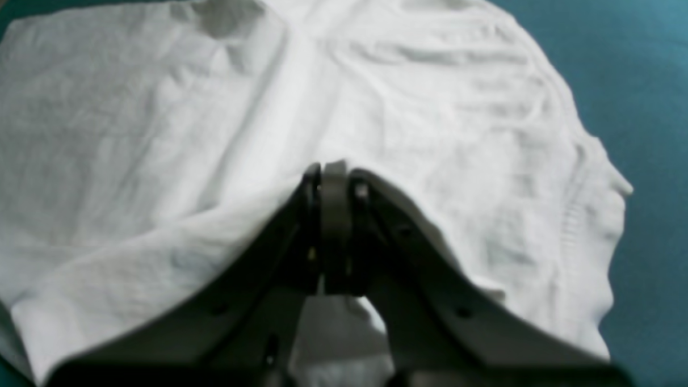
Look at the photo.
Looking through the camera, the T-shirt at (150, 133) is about 0.234 metres away.
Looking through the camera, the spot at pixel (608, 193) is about 0.158 metres away.
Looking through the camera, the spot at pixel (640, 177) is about 0.163 metres away.
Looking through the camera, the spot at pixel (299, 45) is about 0.248 metres away.
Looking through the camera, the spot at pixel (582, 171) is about 0.163 metres away.
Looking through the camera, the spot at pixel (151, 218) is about 0.195 metres away.
